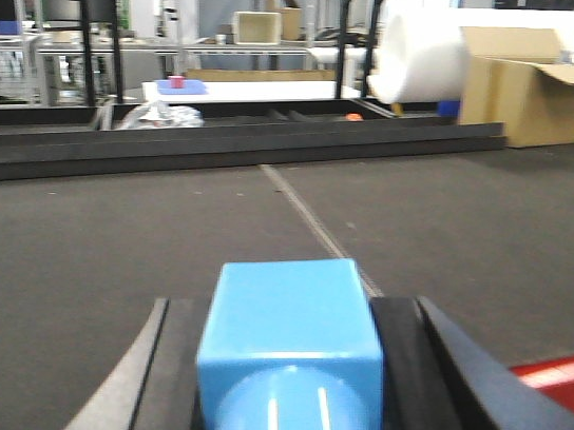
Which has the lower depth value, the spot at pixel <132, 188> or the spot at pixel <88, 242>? The spot at pixel <88, 242>.
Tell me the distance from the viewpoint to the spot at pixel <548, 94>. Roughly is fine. 1481 millimeters.
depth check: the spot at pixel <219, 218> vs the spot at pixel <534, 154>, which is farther The spot at pixel <534, 154>.
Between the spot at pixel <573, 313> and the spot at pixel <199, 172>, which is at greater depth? The spot at pixel <199, 172>.
